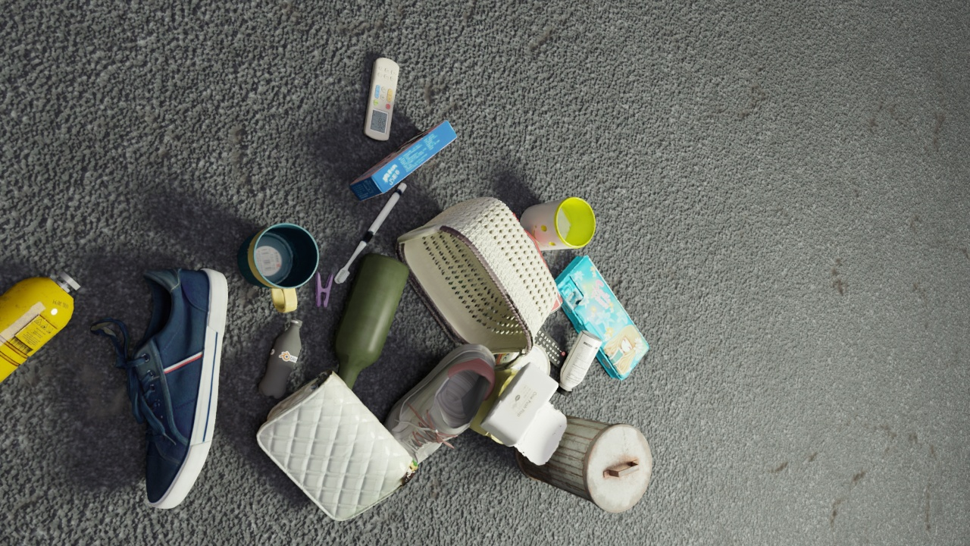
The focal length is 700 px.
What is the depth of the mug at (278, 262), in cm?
91.6
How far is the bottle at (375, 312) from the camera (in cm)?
99.6
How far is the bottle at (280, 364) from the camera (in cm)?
95.2
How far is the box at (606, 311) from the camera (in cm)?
124.6
